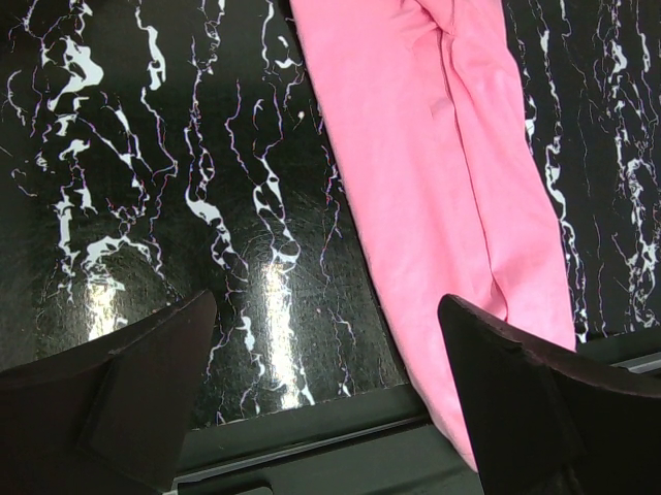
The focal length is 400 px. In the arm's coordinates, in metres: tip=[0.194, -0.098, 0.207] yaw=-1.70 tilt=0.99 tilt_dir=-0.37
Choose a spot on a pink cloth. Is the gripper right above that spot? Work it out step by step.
Pink cloth: at (416, 81)
Spot straight below the gripper: (247, 290)
Gap right in the image ≈ 0.161 m
Gap up in the image ≈ 0.210 m
Image right, in the arm's axes = (cos(yaw), sin(yaw)) = (cos(-1.70), sin(-1.70)) = (-0.129, -0.992)
Image up, in the arm's axes = (-sin(yaw), cos(yaw)) = (0.992, -0.129)
Move = gap right · image right + gap up · image up = 0.161 · (-0.129, -0.992) + 0.210 · (0.992, -0.129) = (0.188, -0.187) m
Target = tip + move = (0.194, -0.098) + (0.188, -0.187) = (0.382, -0.285) m
Distance to move = √(0.188² + (-0.187)²) = 0.265 m
Lined up (within 0.02 m)? 0.265 ≥ 0.02, so no
